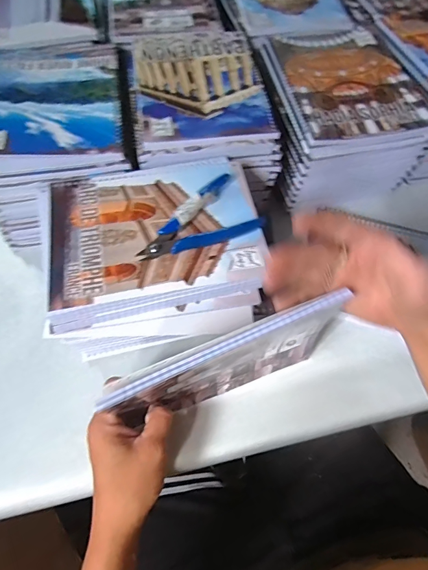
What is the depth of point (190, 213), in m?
0.348
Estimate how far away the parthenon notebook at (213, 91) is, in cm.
44.8
